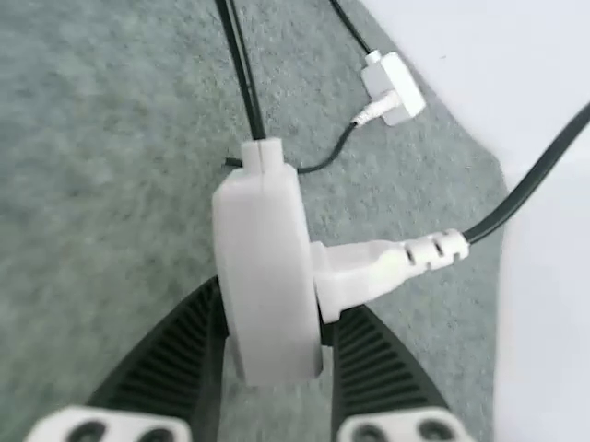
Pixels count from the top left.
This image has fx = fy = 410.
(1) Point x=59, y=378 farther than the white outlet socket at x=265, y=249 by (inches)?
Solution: 2.1 inches.
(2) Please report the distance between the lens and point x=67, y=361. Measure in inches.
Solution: 6.4 inches.
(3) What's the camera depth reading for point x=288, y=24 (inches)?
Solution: 11.2 inches.
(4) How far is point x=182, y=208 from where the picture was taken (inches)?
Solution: 8.1 inches.
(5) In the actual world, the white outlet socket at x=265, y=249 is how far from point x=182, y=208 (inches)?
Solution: 4.5 inches.
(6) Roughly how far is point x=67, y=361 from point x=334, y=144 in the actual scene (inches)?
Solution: 8.3 inches.
